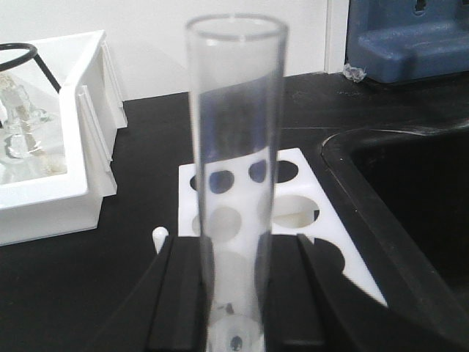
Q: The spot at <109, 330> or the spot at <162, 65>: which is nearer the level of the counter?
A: the spot at <162, 65>
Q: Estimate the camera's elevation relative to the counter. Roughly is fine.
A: approx. 21 cm
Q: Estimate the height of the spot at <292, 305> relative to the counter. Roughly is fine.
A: approx. 14 cm
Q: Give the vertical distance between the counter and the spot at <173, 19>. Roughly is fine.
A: approx. 10 cm
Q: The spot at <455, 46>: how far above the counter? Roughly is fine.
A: approx. 5 cm
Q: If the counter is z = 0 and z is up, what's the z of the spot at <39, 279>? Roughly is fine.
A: approx. 0 cm
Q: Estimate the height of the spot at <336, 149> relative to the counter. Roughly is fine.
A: approx. 0 cm
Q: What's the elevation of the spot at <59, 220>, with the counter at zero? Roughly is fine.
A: approx. 2 cm
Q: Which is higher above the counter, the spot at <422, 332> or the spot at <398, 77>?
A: the spot at <422, 332>
